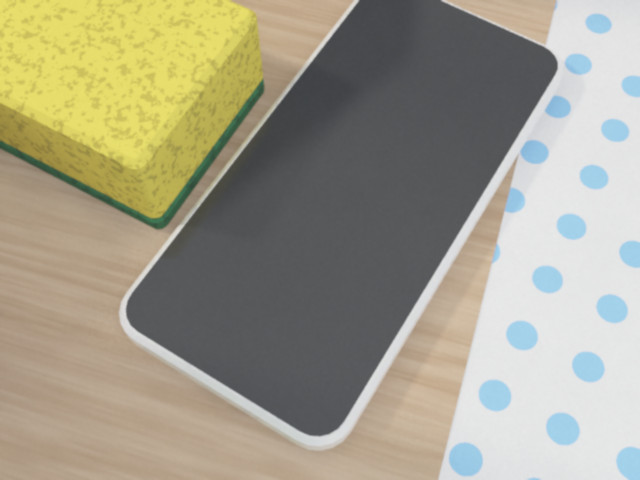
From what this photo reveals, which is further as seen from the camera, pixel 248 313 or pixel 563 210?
pixel 563 210

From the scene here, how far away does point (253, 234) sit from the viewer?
0.240 meters

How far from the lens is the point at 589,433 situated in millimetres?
222

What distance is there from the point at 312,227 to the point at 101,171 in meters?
0.061

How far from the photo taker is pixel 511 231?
249 millimetres

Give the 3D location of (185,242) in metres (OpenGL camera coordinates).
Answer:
(-0.038, -0.001, -0.239)

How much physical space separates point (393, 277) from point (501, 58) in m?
0.085

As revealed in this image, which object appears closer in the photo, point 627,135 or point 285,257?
point 285,257

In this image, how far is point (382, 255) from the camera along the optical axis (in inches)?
9.31

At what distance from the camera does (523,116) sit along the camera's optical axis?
0.844 feet

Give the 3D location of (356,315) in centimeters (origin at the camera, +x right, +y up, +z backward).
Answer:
(1.0, -2.0, -22.8)

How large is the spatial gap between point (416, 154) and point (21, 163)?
12.1cm

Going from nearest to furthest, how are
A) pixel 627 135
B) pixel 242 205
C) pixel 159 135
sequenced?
1. pixel 159 135
2. pixel 242 205
3. pixel 627 135

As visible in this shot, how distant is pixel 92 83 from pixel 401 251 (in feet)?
0.316

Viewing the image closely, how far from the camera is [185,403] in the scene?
0.742ft

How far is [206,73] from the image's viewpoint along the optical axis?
0.231 meters

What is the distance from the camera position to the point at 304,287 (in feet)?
0.762
